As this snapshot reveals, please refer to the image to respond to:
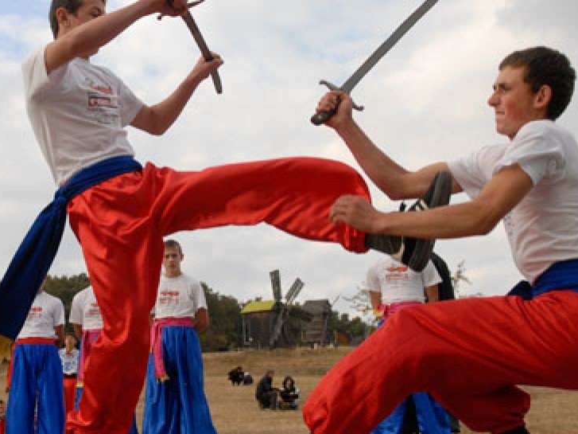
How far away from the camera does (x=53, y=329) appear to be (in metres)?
11.1

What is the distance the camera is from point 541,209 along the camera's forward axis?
10.8 ft

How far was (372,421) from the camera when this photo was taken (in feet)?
10.3

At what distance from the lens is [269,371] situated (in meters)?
20.0

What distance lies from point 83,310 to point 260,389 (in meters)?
8.70

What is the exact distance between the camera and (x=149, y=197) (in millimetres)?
3909

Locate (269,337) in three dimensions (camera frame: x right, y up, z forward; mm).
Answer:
(-1470, -8841, 63771)

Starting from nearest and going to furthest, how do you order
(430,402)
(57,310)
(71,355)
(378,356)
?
(378,356) → (430,402) → (57,310) → (71,355)

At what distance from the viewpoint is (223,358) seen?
4883 cm

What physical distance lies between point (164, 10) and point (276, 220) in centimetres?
108

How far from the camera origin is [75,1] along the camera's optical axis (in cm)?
419

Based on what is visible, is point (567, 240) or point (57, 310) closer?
point (567, 240)

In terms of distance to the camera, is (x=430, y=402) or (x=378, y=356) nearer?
(x=378, y=356)

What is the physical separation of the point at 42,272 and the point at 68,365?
369 inches

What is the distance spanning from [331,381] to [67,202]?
1.69 metres

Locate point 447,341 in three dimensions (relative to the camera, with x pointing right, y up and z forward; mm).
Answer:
(557, -437, 3076)

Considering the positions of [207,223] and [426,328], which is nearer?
[426,328]

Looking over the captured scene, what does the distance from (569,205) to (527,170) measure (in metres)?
0.34

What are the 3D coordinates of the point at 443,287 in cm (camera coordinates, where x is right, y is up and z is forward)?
(177, -80, 1001)

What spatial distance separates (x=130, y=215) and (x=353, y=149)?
3.46ft

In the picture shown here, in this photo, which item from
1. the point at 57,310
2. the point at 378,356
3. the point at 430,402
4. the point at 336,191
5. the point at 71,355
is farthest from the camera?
the point at 71,355

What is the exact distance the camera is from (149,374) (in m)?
9.43

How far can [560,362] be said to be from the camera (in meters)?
3.03
